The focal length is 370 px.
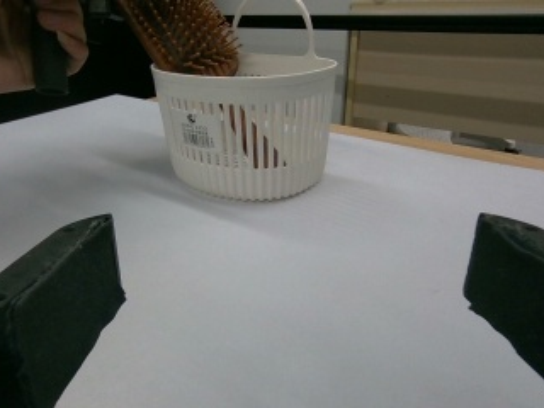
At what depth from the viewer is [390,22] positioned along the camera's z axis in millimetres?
1048

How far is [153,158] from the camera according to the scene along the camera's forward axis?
394mm

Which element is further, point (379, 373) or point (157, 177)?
point (157, 177)

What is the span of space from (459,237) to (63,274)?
0.26 meters

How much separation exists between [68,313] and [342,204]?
10.05 inches

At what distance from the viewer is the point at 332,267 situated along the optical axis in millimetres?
233

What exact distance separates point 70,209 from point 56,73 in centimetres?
10.9

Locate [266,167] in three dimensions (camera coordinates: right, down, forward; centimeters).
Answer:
(-0.5, -2.9, 29.1)

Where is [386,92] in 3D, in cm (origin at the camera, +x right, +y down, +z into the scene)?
(43.7, -42.5, 142.1)

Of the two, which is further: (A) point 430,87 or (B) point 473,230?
(A) point 430,87

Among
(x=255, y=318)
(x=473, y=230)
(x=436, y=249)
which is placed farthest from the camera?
(x=473, y=230)

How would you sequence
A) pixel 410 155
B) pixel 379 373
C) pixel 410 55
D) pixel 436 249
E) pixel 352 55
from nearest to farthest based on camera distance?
1. pixel 379 373
2. pixel 436 249
3. pixel 410 155
4. pixel 410 55
5. pixel 352 55

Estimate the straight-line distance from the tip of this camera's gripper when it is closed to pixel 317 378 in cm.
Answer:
9.0

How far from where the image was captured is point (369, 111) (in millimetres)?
1492

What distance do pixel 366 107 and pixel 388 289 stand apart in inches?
54.52

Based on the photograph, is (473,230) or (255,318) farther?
(473,230)

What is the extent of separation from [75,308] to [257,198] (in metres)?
0.23

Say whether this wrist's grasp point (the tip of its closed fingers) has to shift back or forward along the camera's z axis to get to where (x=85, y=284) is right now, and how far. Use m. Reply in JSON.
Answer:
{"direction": "back", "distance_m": 0.039}

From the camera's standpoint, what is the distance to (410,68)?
4.382 ft

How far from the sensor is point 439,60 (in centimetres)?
127.1

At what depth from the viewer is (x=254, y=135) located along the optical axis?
275 mm

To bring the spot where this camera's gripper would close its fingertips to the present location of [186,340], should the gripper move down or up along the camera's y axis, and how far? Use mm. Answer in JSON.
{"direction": "down", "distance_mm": 62}

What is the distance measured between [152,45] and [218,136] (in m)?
0.11

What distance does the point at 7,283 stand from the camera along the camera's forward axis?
0.06m

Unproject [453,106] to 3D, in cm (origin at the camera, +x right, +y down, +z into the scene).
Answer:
(63.8, -34.5, 132.1)

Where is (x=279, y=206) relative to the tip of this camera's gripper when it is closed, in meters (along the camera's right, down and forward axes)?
(0.001, -0.004, 0.188)

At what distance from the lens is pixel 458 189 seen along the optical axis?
32.3cm
